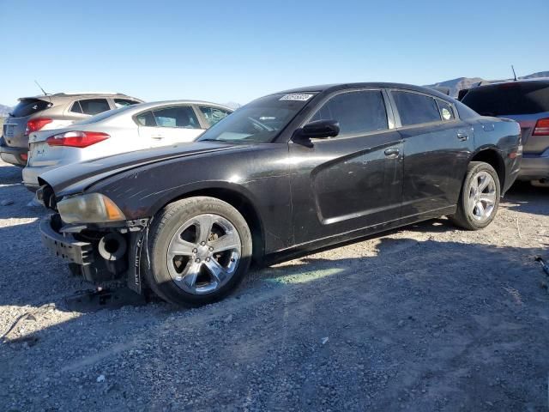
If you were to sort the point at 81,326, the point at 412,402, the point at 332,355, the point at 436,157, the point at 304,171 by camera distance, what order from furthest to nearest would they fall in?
the point at 436,157
the point at 304,171
the point at 81,326
the point at 332,355
the point at 412,402

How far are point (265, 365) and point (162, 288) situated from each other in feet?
3.02

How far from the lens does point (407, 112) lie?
4.10 m

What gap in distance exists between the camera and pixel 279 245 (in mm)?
3250

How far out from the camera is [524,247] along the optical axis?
13.0 ft

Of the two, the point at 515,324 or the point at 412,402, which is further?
the point at 515,324

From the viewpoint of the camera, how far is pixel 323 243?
137 inches

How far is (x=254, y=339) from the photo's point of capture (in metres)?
2.52

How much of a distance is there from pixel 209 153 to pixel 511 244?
10.0ft

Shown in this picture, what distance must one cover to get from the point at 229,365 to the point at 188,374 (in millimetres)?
221

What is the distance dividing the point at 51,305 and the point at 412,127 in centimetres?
345

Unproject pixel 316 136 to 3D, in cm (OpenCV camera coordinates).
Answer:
(34, -55, 334)

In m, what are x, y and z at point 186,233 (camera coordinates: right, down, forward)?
(-0.63, 0.20, 2.97)

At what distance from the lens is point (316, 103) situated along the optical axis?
3.60 metres

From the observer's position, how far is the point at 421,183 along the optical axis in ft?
13.1

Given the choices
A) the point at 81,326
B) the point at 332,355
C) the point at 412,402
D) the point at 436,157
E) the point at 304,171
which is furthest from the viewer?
the point at 436,157

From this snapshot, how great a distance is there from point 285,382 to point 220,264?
1161 mm

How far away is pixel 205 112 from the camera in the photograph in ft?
21.6

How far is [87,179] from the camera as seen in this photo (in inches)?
115

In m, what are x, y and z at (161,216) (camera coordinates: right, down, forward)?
(-0.74, 0.07, 2.76)

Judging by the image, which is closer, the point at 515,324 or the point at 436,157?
the point at 515,324

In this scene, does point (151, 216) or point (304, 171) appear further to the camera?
point (304, 171)

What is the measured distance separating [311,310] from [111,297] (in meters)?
1.44
